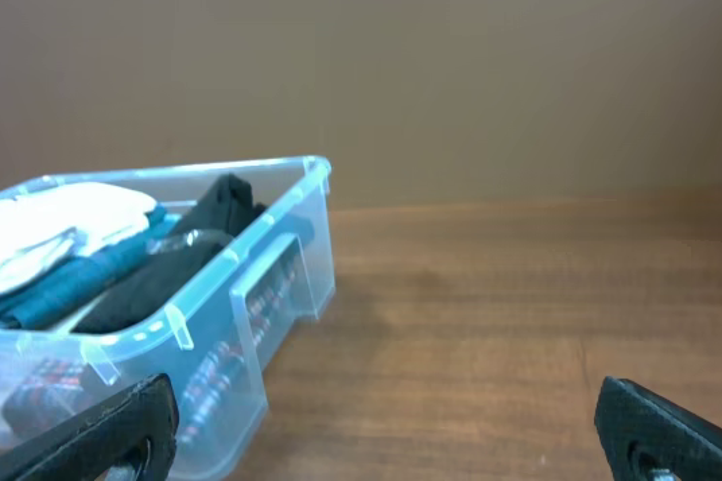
How far must I translate sideways so my jaws align with the container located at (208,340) in centimeters?
left by 11.3 centimeters
